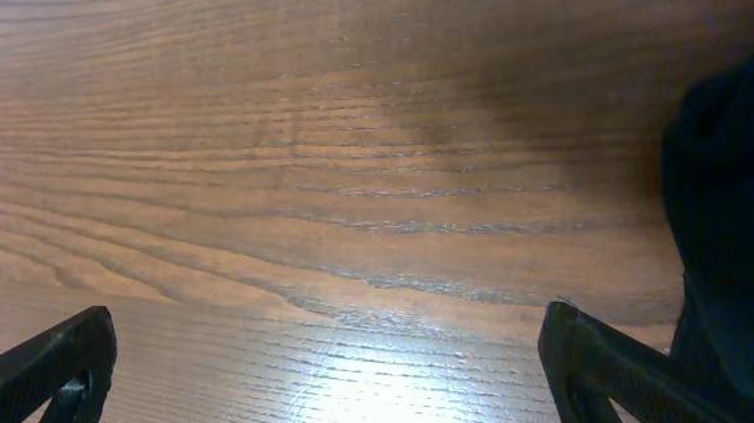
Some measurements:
Find the left/right offset of the black garment at (730, 224) relative to the tips of the gripper.
A. 13 centimetres to the left B. 13 centimetres to the right
Answer: B
Work out how far the black garment at (730, 224) is from the camera's viewpoint.
A. 24 centimetres B. 72 centimetres C. 41 centimetres D. 13 centimetres
Answer: D
